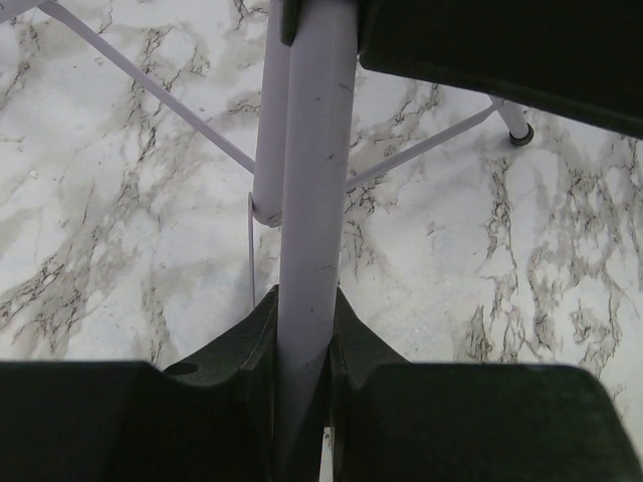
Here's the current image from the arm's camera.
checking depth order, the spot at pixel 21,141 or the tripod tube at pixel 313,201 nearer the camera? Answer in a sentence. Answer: In the comparison between the spot at pixel 21,141 and the tripod tube at pixel 313,201, the closer to the camera is the tripod tube at pixel 313,201.
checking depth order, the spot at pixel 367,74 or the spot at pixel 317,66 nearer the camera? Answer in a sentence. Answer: In the comparison between the spot at pixel 367,74 and the spot at pixel 317,66, the closer to the camera is the spot at pixel 317,66.
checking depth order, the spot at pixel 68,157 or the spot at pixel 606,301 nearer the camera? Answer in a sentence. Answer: In the comparison between the spot at pixel 68,157 and the spot at pixel 606,301, the closer to the camera is the spot at pixel 68,157.
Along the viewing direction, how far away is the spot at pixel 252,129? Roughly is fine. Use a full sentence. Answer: The distance between the camera and the spot at pixel 252,129 comes out to 30 cm.
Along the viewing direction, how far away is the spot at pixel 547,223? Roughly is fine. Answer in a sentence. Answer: Measured from the camera, the spot at pixel 547,223 is 33 cm away.
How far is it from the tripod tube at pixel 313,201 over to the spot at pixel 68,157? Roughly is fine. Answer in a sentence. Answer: The Euclidean distance from the tripod tube at pixel 313,201 to the spot at pixel 68,157 measures 25 cm.
